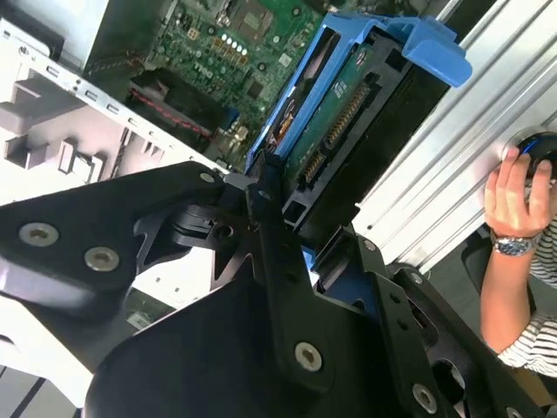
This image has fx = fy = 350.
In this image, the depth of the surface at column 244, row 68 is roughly 44 cm.
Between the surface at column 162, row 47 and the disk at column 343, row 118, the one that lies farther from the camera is the surface at column 162, row 47.
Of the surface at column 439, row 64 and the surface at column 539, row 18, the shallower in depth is the surface at column 439, row 64.
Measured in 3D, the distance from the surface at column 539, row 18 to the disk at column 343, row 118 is 45 cm.
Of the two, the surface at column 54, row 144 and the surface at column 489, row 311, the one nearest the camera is the surface at column 54, row 144.
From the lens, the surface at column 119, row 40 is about 35 cm away.
